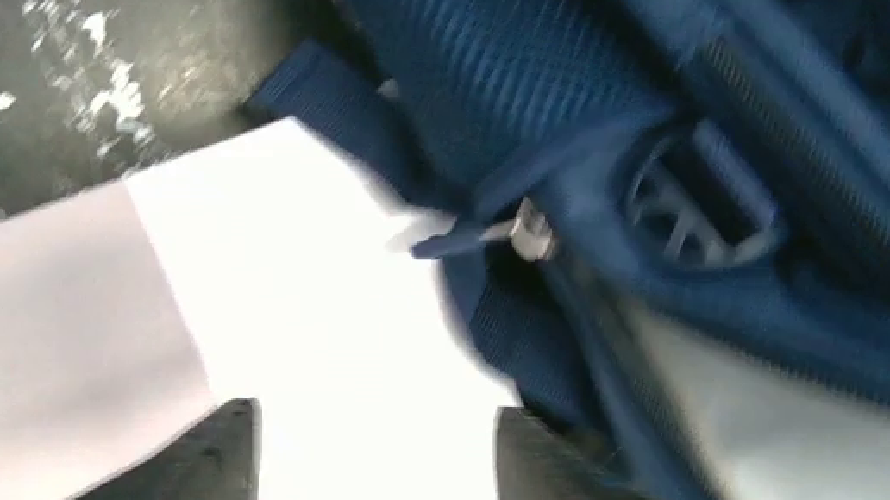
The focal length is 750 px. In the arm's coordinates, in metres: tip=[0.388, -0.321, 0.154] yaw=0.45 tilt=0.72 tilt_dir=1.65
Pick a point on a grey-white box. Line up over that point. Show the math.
Grey-white box: at (11, 375)
Spot straight below the gripper: (297, 338)
Gap right in the image ~ -0.079 m
Gap up in the image ~ -0.006 m
Image right, in the arm's axes = (cos(yaw), sin(yaw)) = (cos(0.45), sin(0.45)) = (0.900, 0.435)
Image up, in the arm's axes = (-sin(yaw), cos(yaw)) = (-0.435, 0.900)
Move = gap right * image right + gap up * image up = -0.079 * (0.900, 0.435) + (-0.006) * (-0.435, 0.900) = (-0.068, -0.040) m
Target = tip + move = (0.388, -0.321) + (-0.068, -0.040) = (0.320, -0.361) m
Distance to move = sqrt((-0.068)**2 + (-0.040)**2) = 0.079 m
Lined up before the move (within 0.02 m)? 0.079 >= 0.02, so no
